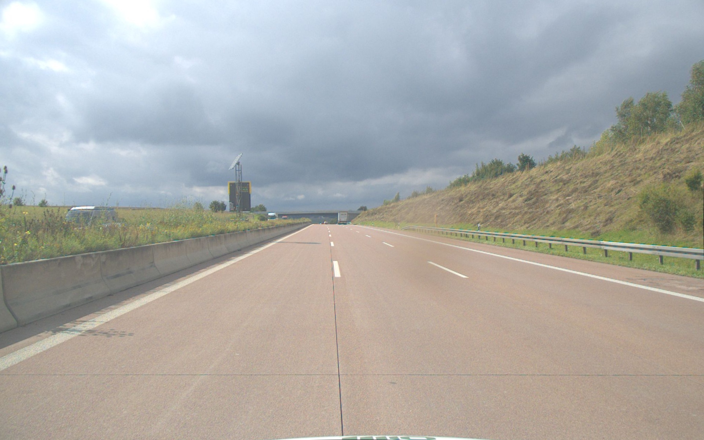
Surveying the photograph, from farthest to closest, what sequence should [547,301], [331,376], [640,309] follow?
1. [547,301]
2. [640,309]
3. [331,376]

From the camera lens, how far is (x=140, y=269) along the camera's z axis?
13967 mm

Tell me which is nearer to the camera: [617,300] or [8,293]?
[8,293]

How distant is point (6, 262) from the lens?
8.51 meters

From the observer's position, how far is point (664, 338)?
25.5 ft

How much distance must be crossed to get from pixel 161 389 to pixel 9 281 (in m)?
4.43

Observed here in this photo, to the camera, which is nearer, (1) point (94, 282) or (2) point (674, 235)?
(1) point (94, 282)

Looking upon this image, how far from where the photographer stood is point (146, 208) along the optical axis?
20.6m

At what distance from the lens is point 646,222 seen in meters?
29.2

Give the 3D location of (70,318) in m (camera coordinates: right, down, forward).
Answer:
(-4.33, 1.46, 8.92)

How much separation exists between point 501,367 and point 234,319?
169 inches

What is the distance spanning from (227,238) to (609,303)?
1828 cm

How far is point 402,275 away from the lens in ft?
53.1

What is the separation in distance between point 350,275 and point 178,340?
893 centimetres

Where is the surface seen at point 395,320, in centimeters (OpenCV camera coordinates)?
(57, 150, 895)

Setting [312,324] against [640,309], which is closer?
[312,324]

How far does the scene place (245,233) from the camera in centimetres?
3198

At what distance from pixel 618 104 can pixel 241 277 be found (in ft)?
189

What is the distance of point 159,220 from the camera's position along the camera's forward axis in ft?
67.0

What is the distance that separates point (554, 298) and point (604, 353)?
4886mm

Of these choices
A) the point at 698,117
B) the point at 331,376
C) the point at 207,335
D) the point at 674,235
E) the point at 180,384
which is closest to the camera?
the point at 180,384

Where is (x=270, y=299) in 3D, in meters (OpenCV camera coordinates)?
(-1.63, 1.48, 11.00)

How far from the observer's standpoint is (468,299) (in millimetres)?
11371
